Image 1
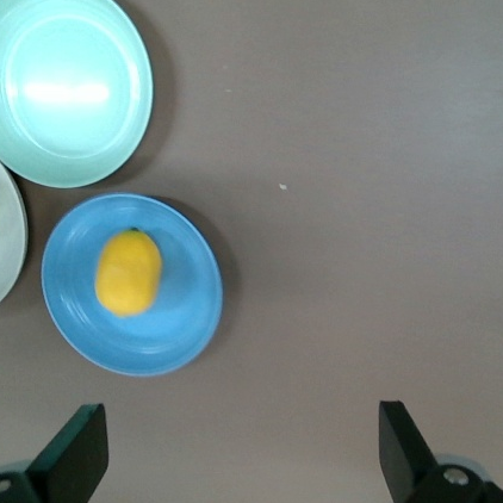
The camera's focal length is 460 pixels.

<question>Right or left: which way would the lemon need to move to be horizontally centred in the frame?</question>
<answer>right</answer>
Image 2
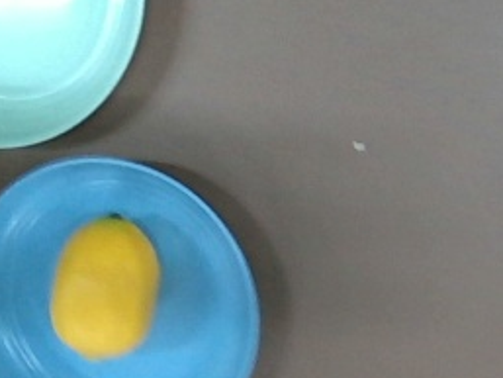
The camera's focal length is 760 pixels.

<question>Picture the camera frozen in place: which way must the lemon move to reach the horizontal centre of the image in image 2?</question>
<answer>right</answer>
